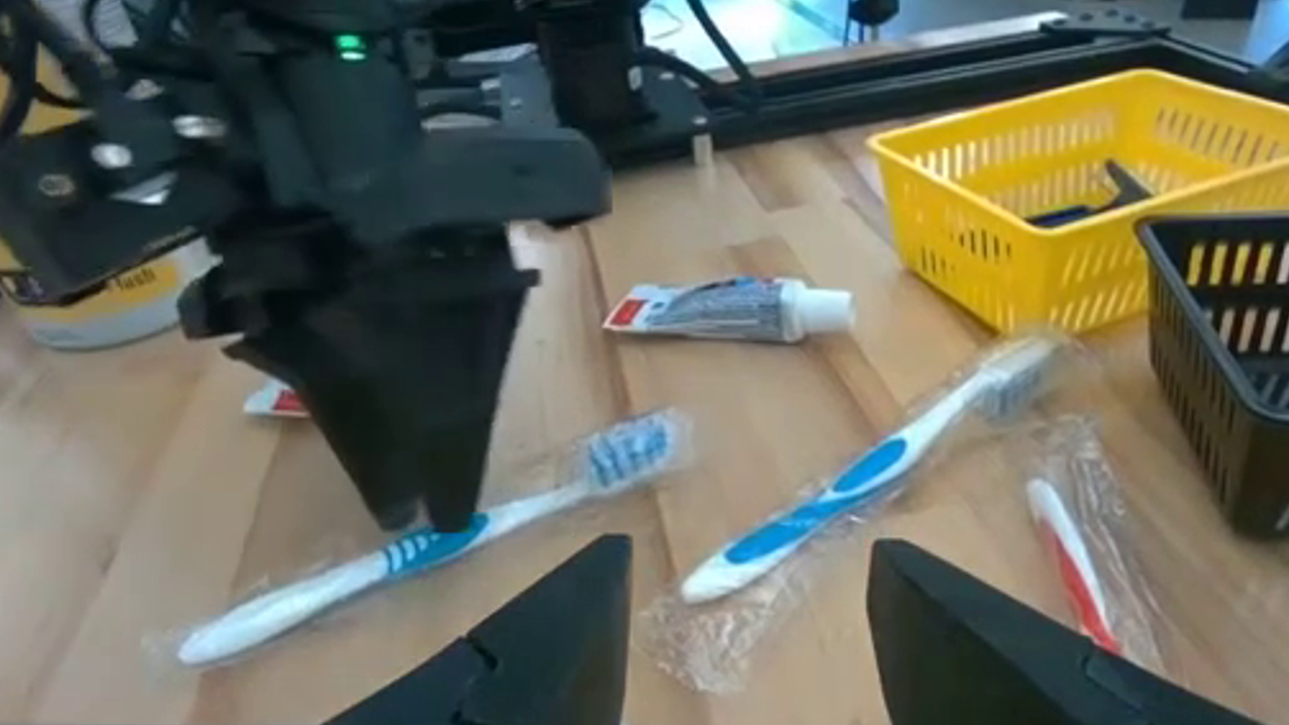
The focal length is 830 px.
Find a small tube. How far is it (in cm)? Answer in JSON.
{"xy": [736, 308], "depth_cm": 33.5}
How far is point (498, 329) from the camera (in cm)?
23.6
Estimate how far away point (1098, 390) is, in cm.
28.9
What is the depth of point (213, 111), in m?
0.191
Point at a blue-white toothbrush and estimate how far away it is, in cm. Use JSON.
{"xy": [998, 385], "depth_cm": 27.8}
